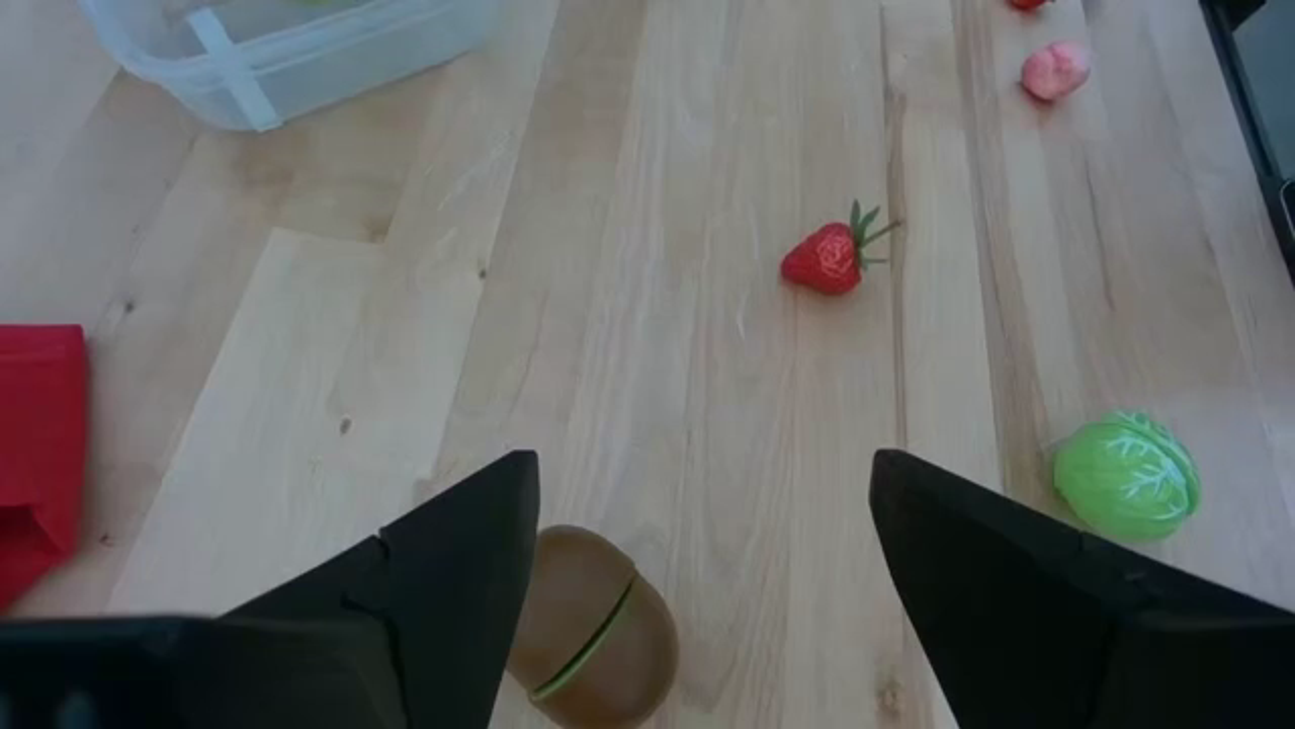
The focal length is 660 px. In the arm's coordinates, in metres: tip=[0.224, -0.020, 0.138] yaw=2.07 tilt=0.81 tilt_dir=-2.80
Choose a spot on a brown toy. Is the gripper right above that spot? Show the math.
Brown toy: at (589, 638)
Where the gripper would land: (631, 580)
Gap right in the image ≈ -0.013 m
Gap up in the image ≈ -0.018 m
Image right, in the arm's axes = (cos(yaw), sin(yaw)) = (cos(2.07), sin(2.07)) = (-0.479, 0.878)
Image up, in the arm's axes = (-sin(yaw), cos(yaw)) = (-0.878, -0.479)
Move = gap right × image right + gap up × image up = -0.013 × (-0.479, 0.878) + (-0.018) × (-0.878, -0.479) = (0.022, -0.003) m
Target = tip + move = (0.224, -0.020) + (0.022, -0.003) = (0.246, -0.023) m
Distance to move = √(0.022² + (-0.003)²) = 0.022 m
Lined up (within 0.02 m)? 0.022 ≥ 0.02, so no
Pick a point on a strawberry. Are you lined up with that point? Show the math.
Strawberry: at (828, 258)
Where the gripper would land: (631, 580)
Gap right in the image ≈ 0.085 m
Gap up in the image ≈ 0.139 m
Image right, in the arm's axes = (cos(yaw), sin(yaw)) = (cos(2.07), sin(2.07)) = (-0.479, 0.878)
Image up, in the arm's axes = (-sin(yaw), cos(yaw)) = (-0.878, -0.479)
Move = gap right × image right + gap up × image up = 0.085 × (-0.479, 0.878) + 0.139 × (-0.878, -0.479) = (-0.163, 0.008) m
Target = tip + move = (0.224, -0.020) + (-0.163, 0.008) = (0.061, -0.012) m
Distance to move = √((-0.163)² + 0.008²) = 0.163 m
Lined up (within 0.02 m)? 0.163 ≥ 0.02, so no
